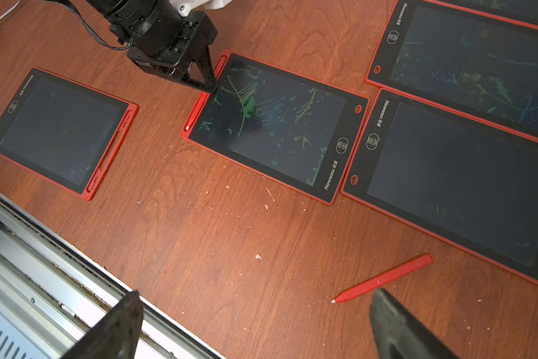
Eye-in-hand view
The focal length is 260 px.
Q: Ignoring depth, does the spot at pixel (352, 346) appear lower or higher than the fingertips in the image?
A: lower
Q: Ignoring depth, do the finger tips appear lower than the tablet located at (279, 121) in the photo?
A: yes
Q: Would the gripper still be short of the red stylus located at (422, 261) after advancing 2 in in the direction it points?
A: yes
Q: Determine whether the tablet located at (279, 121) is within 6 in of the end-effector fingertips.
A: no
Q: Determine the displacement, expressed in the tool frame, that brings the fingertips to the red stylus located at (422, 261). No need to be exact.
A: 17 cm right / 13 cm down / 14 cm forward
